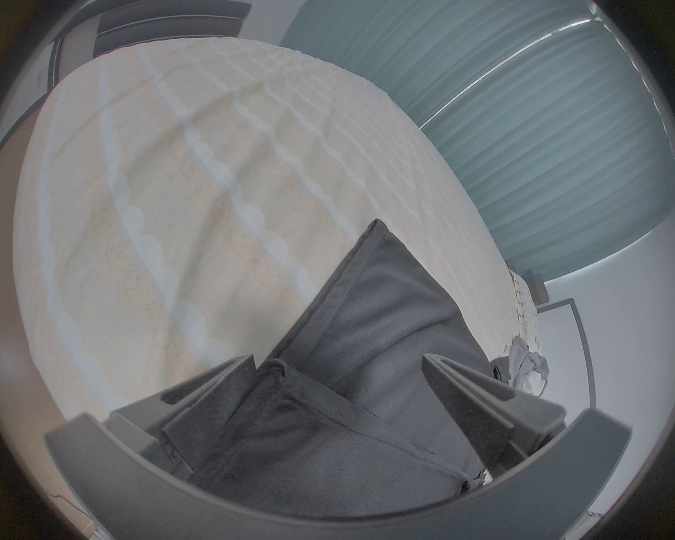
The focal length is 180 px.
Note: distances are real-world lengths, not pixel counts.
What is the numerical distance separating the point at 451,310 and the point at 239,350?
253 mm

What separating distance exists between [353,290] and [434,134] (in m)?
1.500

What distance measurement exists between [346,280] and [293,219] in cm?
6.9

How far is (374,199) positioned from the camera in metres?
0.232

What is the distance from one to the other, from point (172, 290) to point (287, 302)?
0.245ft

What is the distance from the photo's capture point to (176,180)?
0.337ft

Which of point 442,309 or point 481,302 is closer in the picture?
point 442,309

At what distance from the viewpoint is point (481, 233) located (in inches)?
27.31

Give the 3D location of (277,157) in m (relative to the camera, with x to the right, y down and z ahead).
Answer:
(-0.059, -0.114, 0.163)

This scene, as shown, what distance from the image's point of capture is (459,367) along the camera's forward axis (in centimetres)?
6.7

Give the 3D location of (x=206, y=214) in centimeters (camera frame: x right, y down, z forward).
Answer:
(-9.2, -3.9, 11.0)

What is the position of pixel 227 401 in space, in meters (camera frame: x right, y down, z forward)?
(-0.048, 0.058, 0.063)

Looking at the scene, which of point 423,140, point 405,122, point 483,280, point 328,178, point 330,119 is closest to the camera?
point 328,178

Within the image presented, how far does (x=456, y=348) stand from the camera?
22.1cm

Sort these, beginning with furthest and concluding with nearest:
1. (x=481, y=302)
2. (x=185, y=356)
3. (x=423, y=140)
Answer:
(x=423, y=140) > (x=481, y=302) > (x=185, y=356)

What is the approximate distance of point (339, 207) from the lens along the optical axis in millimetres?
188

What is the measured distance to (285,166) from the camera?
0.541ft

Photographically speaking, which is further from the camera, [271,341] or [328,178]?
[328,178]

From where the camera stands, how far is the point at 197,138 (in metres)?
0.119

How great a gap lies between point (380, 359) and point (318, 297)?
7.5 centimetres

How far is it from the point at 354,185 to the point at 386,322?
0.167 m

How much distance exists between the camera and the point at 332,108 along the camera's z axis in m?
0.282

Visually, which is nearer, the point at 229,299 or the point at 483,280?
the point at 229,299
